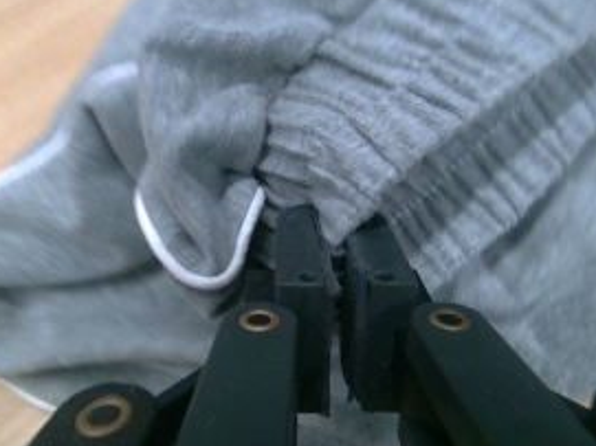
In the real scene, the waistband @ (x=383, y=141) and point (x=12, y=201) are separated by 101 millimetres, point to point.
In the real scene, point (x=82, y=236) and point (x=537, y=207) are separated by 126 millimetres, point to point.
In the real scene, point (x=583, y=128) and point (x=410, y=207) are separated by 60 millimetres, point to point.
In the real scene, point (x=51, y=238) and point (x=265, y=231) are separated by 59 millimetres, point to point.
